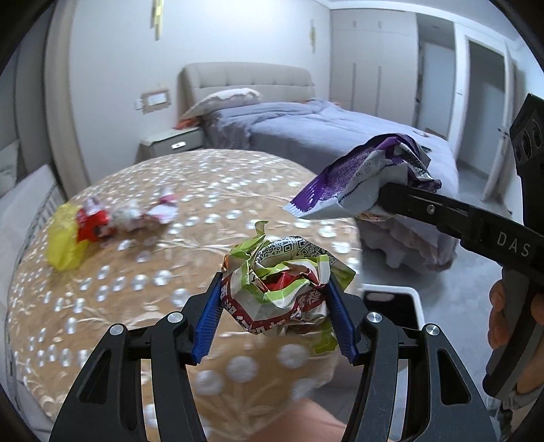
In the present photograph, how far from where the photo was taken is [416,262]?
2.585 ft

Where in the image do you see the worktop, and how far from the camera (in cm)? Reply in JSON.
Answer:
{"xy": [119, 306], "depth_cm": 18.4}

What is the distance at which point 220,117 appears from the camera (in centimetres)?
142.8

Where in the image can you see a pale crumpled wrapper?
(146,213)

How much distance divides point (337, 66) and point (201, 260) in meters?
3.90

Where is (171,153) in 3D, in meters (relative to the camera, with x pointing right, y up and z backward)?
(-0.807, 0.592, -1.452)

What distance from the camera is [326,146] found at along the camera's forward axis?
3.086ft

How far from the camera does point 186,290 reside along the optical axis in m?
0.21

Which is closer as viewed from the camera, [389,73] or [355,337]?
[355,337]

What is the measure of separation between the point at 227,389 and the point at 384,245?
3.200ft

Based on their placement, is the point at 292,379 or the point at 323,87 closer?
the point at 292,379

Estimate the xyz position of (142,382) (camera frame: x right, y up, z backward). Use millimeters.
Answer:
(-118, -140, -121)

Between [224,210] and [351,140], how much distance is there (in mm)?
859

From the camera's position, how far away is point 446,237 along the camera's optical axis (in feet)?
2.04

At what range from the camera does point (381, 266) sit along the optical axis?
911 millimetres

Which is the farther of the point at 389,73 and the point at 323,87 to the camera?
the point at 323,87

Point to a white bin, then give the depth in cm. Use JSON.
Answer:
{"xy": [417, 306], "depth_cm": 43.1}

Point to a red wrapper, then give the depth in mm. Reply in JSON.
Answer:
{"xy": [94, 228], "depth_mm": 240}

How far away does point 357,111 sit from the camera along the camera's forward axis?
291.7 cm

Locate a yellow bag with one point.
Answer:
(63,238)

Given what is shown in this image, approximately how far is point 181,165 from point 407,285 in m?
1.04

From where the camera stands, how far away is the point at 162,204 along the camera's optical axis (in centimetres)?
33.6
